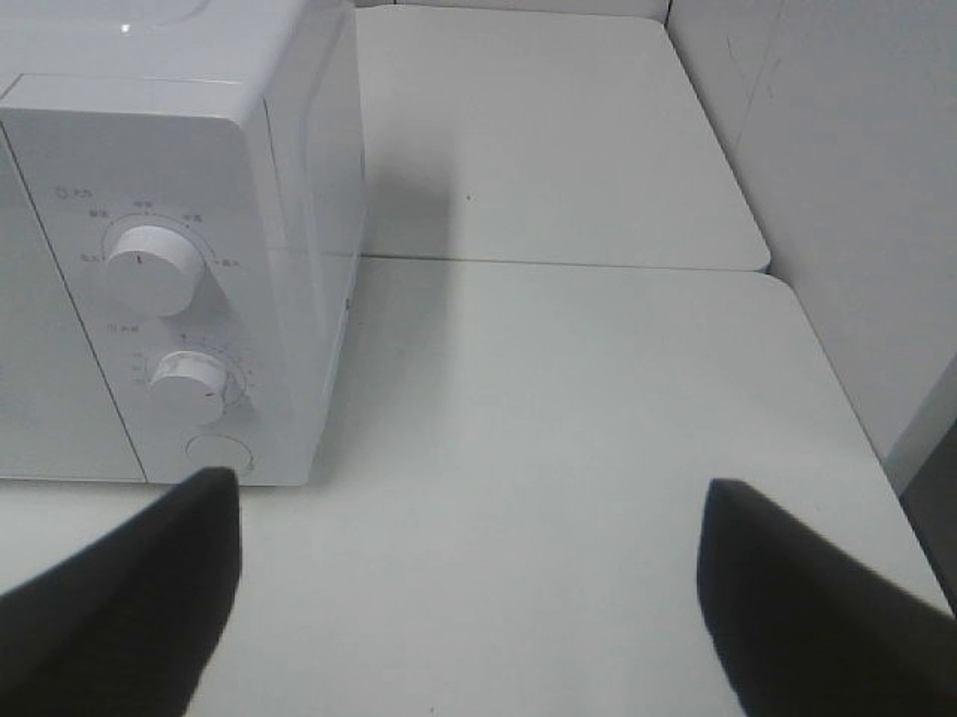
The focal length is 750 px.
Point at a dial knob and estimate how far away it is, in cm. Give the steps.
Pixel: (154, 265)
Endpoints: (134, 309), (173, 232)
Size in pixels = sqrt((173 - 134)^2 + (309 - 232)^2) = 86 px
True size ≈ 3.9 cm
Depth = focal length * true size / size in pixels = 750 * 3.9 / 86 = 34.0 cm
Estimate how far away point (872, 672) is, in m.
0.08
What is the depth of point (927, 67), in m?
0.46
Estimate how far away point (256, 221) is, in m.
0.32
